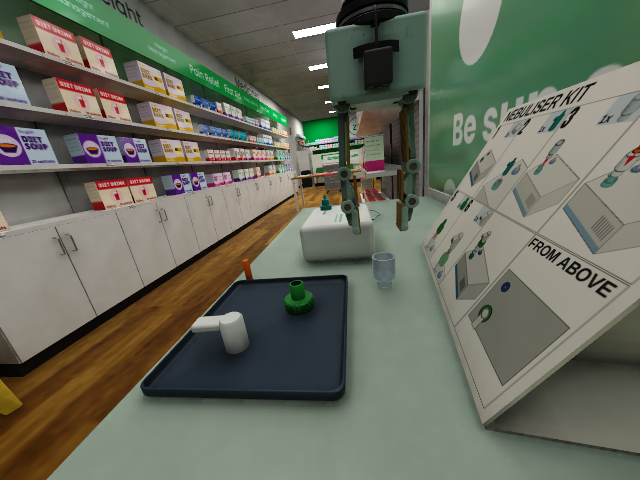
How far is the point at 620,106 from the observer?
0.686 ft

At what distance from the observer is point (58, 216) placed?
6.560 ft

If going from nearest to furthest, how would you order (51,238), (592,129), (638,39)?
(592,129) < (638,39) < (51,238)

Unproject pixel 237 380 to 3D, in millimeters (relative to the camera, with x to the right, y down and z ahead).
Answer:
(-89, 151, 259)

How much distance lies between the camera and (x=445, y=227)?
1.534 feet

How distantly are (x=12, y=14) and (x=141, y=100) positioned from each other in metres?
1.076

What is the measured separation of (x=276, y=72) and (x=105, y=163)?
5142mm

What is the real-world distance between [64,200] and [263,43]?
4.210 m

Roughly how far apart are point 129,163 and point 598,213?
304.4 centimetres

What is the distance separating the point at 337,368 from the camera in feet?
0.848

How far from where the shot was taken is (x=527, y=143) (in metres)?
0.327

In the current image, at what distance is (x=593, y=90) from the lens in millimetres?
252

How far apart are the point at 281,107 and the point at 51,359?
959.4 cm

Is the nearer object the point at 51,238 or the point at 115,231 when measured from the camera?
the point at 51,238

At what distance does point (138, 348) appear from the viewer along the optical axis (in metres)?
1.590

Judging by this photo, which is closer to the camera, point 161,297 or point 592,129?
point 592,129

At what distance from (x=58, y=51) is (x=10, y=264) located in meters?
1.630

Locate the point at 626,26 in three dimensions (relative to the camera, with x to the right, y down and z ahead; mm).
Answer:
(425, -296, 335)

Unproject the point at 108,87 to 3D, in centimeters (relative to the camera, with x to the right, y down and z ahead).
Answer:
(-209.1, -150.8, 238.8)

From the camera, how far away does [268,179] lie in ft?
19.190

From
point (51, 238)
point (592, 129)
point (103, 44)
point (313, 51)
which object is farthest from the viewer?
point (313, 51)

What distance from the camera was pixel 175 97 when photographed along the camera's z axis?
3.031 metres
